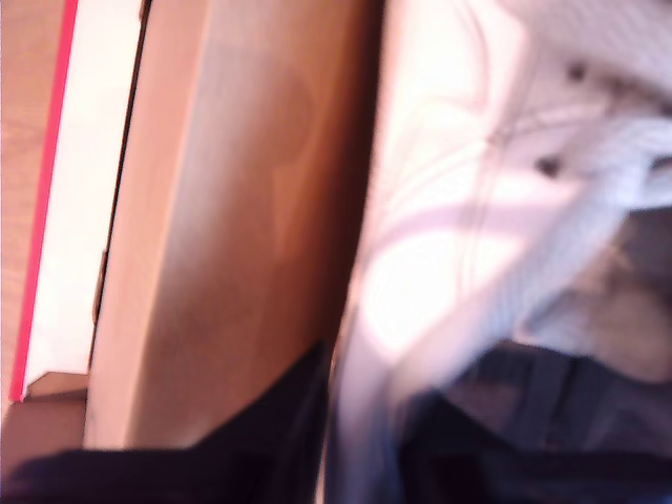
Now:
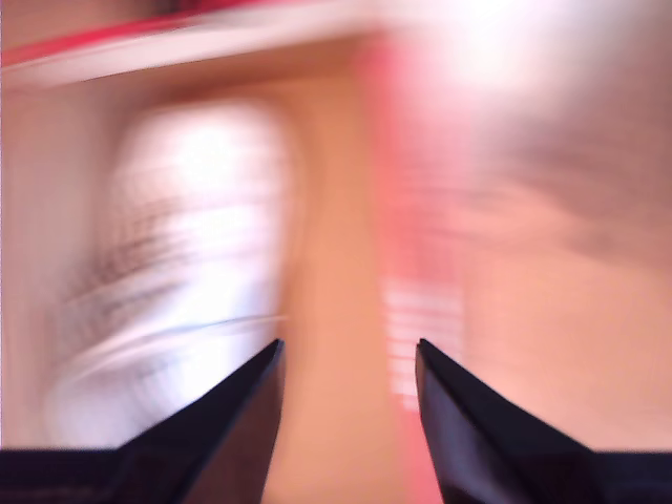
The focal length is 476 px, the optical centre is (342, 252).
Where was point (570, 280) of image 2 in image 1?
out of view
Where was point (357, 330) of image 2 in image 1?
out of view
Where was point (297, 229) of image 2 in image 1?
out of view
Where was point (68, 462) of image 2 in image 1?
on the gripper
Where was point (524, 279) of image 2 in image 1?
out of view
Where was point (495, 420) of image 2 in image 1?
on the gripper
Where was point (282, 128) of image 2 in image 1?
out of view
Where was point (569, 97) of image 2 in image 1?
out of view
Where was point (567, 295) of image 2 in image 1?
out of view
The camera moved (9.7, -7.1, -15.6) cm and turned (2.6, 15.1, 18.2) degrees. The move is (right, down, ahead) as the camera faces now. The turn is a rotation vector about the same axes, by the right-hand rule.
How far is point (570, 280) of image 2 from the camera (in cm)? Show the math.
In image 1: out of view, so can't triangulate
Depth by eye ≈ 28.9 cm
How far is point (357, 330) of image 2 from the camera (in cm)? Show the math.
In image 1: out of view, so can't triangulate
Depth by eye ≈ 32.5 cm
